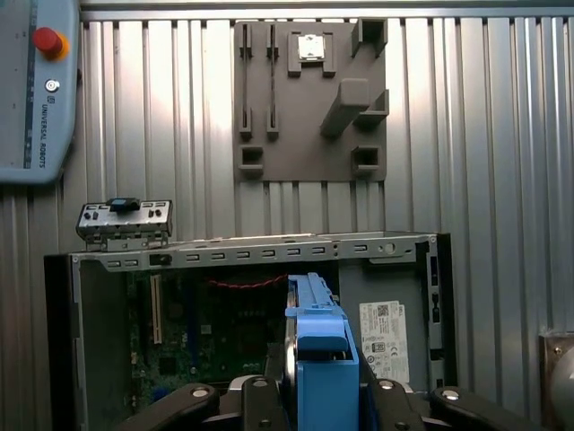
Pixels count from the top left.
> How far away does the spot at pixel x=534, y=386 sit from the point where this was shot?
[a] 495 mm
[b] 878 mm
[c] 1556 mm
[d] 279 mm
[a] 495 mm
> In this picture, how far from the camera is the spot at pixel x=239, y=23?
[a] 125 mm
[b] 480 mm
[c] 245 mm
[b] 480 mm
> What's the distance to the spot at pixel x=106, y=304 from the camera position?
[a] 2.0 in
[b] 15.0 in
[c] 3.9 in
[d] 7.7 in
[b] 15.0 in
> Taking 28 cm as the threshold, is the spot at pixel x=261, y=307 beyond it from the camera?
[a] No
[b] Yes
[b] Yes
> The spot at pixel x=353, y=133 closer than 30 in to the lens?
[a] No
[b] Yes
[b] Yes
